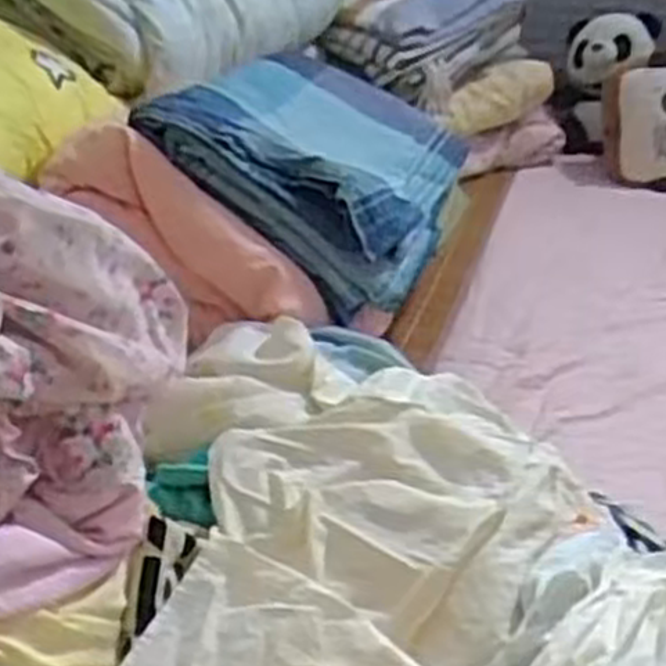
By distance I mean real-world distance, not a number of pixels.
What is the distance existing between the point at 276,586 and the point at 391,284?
395mm

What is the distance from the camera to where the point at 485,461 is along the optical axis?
75.7 cm

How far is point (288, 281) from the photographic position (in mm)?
932

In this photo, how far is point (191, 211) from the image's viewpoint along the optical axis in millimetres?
939

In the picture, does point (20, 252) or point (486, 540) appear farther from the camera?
point (486, 540)

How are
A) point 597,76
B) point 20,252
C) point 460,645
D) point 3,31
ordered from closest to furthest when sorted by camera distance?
point 20,252 < point 460,645 < point 3,31 < point 597,76

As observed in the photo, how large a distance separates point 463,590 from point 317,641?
0.331ft

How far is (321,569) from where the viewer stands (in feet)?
2.281

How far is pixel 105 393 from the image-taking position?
2.038 feet

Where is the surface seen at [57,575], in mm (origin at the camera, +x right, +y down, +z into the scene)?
(-155, 136, 603)

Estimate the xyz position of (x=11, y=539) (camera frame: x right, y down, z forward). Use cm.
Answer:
(-17.6, 11.3, 58.5)

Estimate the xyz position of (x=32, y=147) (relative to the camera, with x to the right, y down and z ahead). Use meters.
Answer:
(-0.271, -0.168, 0.964)

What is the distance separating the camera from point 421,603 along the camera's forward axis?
0.666 metres

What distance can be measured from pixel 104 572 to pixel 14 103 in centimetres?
50.5

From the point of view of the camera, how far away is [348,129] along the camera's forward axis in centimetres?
115.4

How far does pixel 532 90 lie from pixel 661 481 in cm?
91.9

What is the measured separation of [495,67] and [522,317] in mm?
558

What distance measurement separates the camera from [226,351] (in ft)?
2.863

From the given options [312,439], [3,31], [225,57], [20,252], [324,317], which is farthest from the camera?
[225,57]

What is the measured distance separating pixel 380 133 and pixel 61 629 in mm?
734

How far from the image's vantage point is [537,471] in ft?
2.510

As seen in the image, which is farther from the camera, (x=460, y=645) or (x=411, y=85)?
(x=411, y=85)
